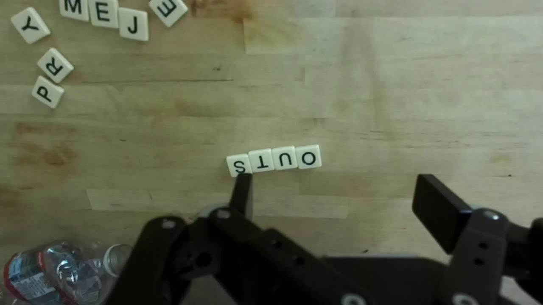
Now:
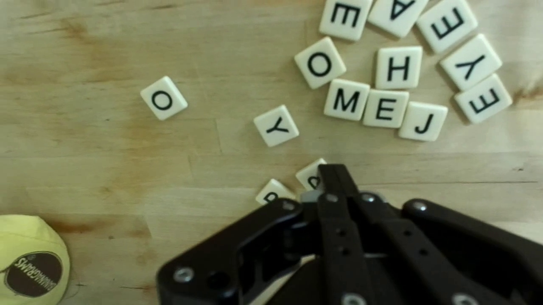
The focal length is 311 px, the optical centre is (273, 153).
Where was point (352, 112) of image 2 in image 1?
[79, 13]
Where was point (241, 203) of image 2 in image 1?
[25, 101]
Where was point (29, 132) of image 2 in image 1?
out of view
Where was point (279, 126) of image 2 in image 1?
[30, 24]
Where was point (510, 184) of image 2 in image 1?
[216, 82]
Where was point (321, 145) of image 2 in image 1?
[71, 44]
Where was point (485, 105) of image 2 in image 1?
[168, 10]
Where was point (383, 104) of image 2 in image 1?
[99, 7]
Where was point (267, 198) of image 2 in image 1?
[40, 92]
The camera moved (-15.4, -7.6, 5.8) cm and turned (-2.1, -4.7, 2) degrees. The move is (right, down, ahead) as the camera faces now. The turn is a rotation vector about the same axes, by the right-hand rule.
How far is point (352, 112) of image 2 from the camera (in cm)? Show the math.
Match in image 1: (79, 13)
Lens distortion: small
With the camera's turn undone = (79, 13) rotated by (2.1, 4.7, -2) degrees = (105, 12)
Shift in x = 105 - 352 = -247 px
Pixels from centre = 105 - 273 = -168 px
Depth = (focal length × move right - pixels from centre × move ahead) / shift = (311 × (-15.4) - (-168) × 5.8) / (-247) = (-4789.4 - (-974.4)) / (-247) = -3815 / (-247) = 15.4 cm
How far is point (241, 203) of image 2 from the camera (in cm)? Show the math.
Match in image 1: (25, 101)
Lens distortion: small
With the camera's turn undone = (25, 101) rotated by (2.1, 4.7, -2) degrees = (61, 100)
Shift in x = 61 - 241 = -180 px
Pixels from centre = 61 - 273 = -212 px
Depth = (focal length × move right - pixels from centre × move ahead) / shift = (311 × (-15.4) - (-212) × 5.8) / (-180) = (-4789.4 - (-1229.6)) / (-180) = -3559.8 / (-180) = 19.8 cm
